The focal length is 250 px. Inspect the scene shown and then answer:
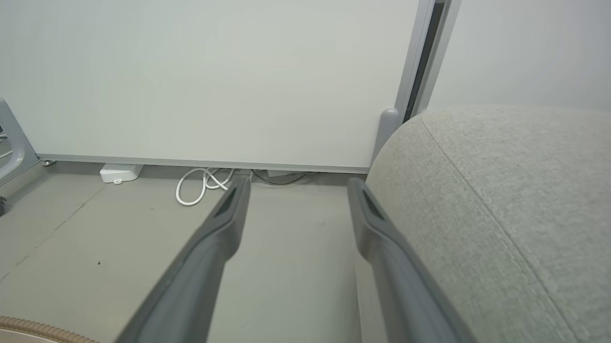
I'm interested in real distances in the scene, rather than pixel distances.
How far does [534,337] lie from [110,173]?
85.9cm

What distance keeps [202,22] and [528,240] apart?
0.564 m

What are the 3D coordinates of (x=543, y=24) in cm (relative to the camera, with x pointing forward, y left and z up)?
(45.2, -45.2, 28.0)

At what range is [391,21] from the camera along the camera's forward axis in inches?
18.22

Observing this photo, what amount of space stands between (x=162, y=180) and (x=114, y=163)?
0.495 feet

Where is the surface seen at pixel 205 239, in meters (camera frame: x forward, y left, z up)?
(0.074, 0.030, -0.021)

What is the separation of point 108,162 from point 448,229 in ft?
2.635

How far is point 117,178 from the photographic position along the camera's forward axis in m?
0.677

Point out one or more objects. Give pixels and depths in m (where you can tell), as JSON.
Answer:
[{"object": "white cable", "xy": [201, 186]}, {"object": "white box", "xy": [117, 171], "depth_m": 0.672}, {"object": "white wall panel", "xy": [207, 78], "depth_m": 0.527}, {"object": "grey seat", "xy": [510, 194], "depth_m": 0.153}]

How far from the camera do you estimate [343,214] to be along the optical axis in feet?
2.039

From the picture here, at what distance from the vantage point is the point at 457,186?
18.1 centimetres

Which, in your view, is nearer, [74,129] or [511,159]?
[511,159]

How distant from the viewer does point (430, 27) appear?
0.474 meters

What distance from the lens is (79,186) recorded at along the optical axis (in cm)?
65.9

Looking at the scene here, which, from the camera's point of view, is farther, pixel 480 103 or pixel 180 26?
pixel 480 103

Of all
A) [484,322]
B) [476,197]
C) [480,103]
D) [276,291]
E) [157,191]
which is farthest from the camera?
[157,191]

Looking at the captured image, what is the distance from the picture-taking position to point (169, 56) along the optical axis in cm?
50.2

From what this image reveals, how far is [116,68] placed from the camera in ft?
1.693
